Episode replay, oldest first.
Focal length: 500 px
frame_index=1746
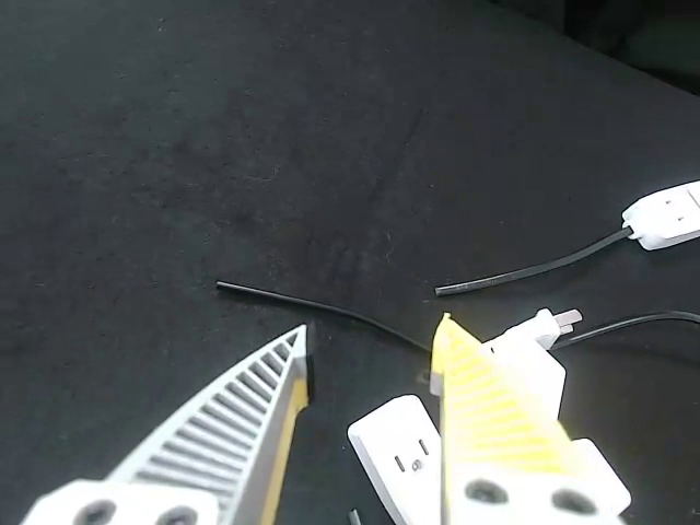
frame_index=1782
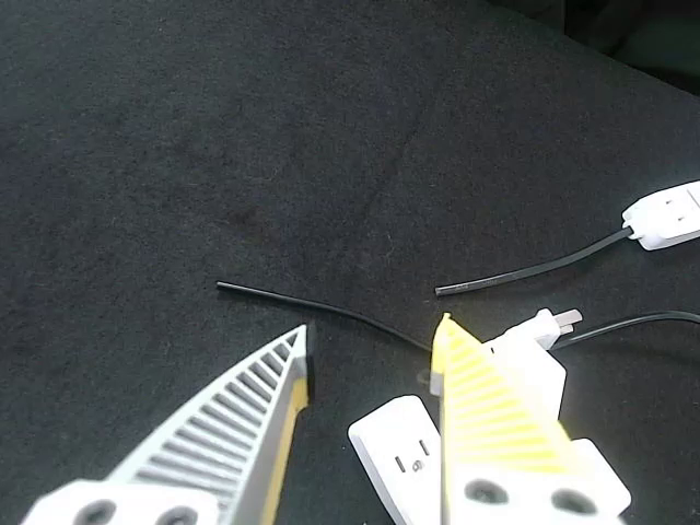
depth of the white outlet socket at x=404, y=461 189 millimetres.
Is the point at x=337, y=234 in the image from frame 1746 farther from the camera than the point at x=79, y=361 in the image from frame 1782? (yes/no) Yes.
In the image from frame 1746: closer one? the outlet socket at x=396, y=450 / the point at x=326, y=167 The outlet socket at x=396, y=450.
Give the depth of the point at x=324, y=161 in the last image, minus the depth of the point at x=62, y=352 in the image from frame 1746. 71 millimetres.
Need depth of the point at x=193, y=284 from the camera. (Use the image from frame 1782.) 227 millimetres.
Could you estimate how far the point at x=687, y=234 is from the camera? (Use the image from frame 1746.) 285 millimetres.
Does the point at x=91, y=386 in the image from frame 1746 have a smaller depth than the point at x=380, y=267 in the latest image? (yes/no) Yes.
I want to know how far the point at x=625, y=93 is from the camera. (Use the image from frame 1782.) 353 millimetres.
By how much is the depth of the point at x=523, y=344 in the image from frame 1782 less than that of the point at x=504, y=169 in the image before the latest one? 77 millimetres.
